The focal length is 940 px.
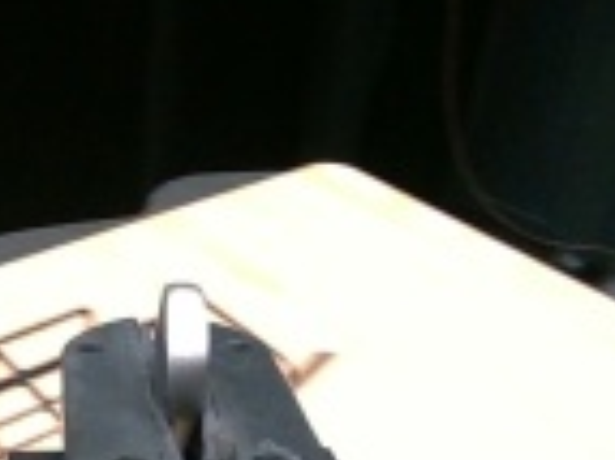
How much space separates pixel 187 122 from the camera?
167.4cm

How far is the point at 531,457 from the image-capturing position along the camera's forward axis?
53.5 centimetres

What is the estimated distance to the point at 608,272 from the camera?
1965 mm

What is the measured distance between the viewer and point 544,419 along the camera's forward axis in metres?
0.566

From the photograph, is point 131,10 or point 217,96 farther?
point 217,96

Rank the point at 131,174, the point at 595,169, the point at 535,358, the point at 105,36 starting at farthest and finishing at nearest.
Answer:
the point at 595,169, the point at 131,174, the point at 105,36, the point at 535,358

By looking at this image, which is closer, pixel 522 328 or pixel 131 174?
pixel 522 328

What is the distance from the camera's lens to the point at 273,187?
78.1 cm

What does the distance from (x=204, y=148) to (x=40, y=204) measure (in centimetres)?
33.2

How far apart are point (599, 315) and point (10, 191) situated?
1064 mm

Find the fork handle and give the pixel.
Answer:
(174, 341)

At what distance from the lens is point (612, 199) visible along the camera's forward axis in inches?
70.21

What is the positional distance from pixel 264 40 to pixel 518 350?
119.0 cm

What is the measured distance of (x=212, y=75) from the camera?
5.481 feet

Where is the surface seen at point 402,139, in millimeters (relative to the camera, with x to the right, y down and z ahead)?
(168, -169, 1910)

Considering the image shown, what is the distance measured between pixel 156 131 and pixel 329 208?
92.9 centimetres

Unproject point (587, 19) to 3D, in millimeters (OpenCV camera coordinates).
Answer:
(430, -332, 1693)

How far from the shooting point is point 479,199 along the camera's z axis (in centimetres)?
187.9
